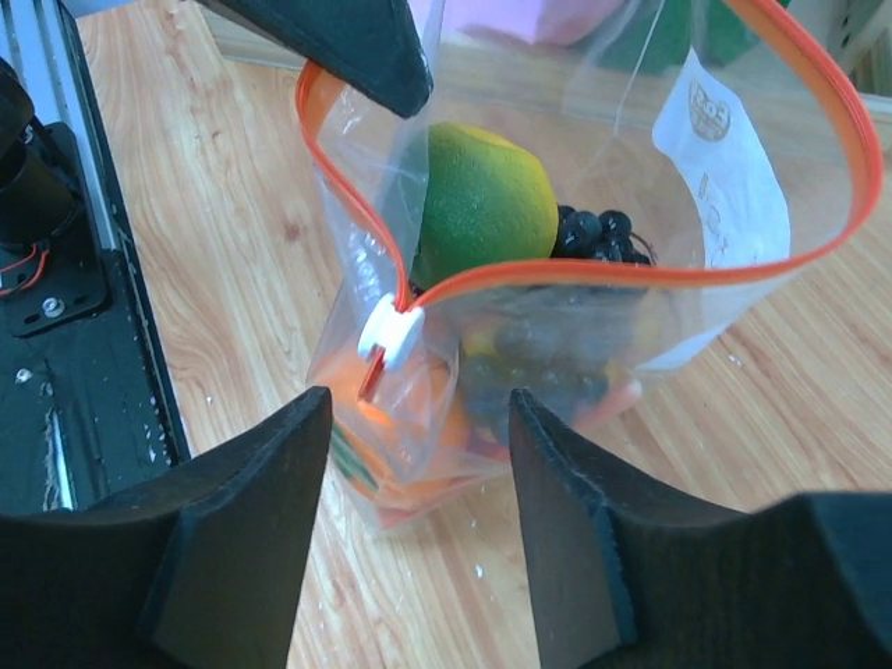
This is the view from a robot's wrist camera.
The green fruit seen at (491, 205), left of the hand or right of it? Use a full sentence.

Aligning the TCP with the green fruit seen at (491, 205) requires a shift to the right.

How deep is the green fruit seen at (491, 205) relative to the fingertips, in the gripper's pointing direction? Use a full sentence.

Counting only the direction the gripper points, the green fruit seen at (491, 205) is ahead of the jaw tips by 8 centimetres.

